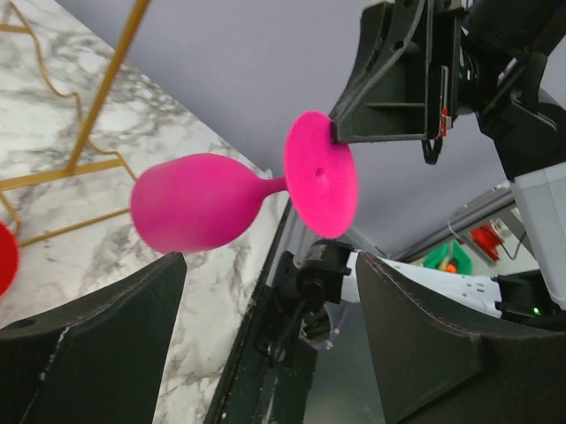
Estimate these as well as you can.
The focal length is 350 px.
<question>From point (x=29, y=270), how far is point (x=483, y=173)?
a) 75.5 cm
b) 143.2 cm
c) 271.4 cm</question>
<answer>a</answer>
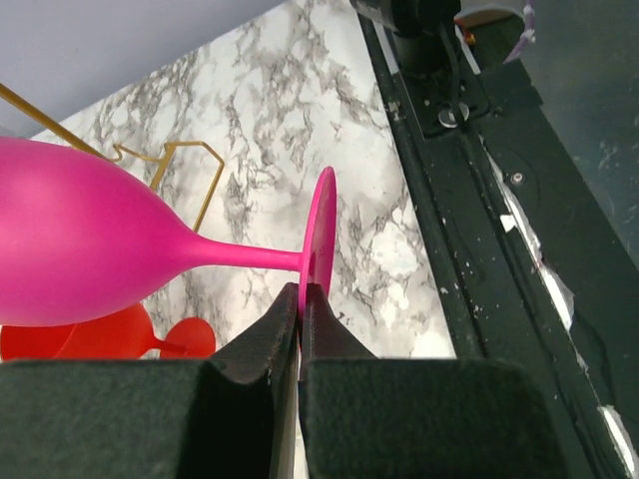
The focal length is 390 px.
<question>From point (x=267, y=116), how far is point (x=486, y=217)?
a) 31.7 cm
b) 7.6 cm
c) 3.7 cm
d) 15.5 cm</question>
<answer>a</answer>
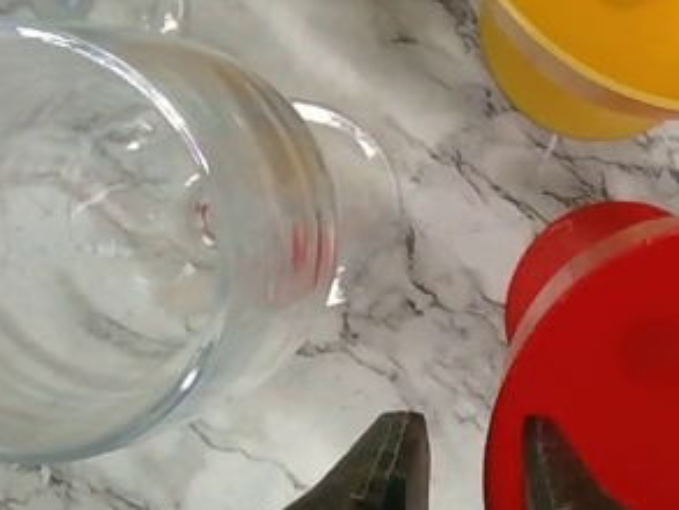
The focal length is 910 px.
<question>From point (x=450, y=193), how far is point (x=469, y=117)?
a) 1.3 cm
b) 2.5 cm</question>
<answer>b</answer>
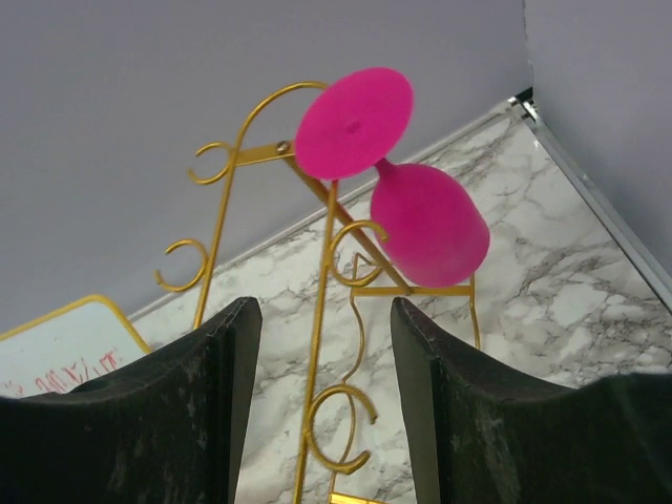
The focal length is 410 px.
<question>From point (x=145, y=412), how far is point (x=555, y=368)?
a) 81.6 cm
b) 46.5 cm
c) 26.5 cm
d) 15.1 cm</question>
<answer>b</answer>
